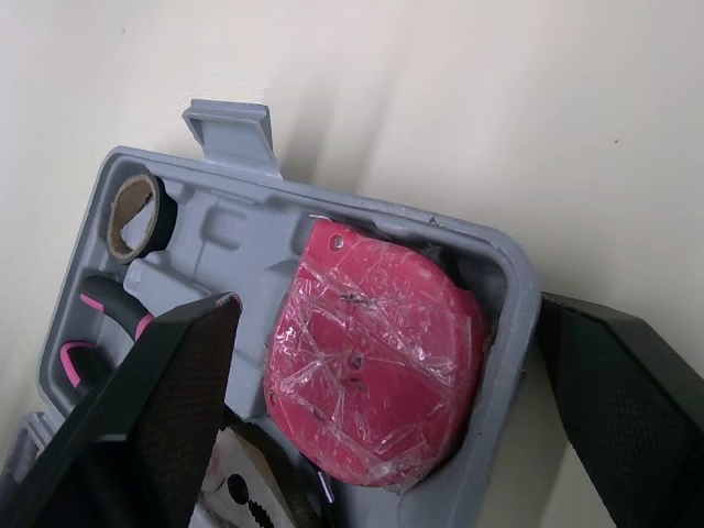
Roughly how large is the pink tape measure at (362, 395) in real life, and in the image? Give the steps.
True size: about 5.5 cm
Edge pixels: (333, 477), (414, 251)
Size in the image = sqrt((414 - 333)^2 + (477 - 251)^2) = 240 px
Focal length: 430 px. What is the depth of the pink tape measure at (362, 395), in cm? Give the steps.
Depth = focal length * true size / size in the image = 430 * 5.5 / 240 = 9.9 cm
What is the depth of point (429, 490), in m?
0.094
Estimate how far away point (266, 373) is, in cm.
11.5
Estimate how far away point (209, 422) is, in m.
0.083
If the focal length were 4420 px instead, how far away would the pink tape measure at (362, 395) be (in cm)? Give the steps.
Depth = focal length * true size / size in the image = 4420 * 5.5 / 240 = 101.3 cm
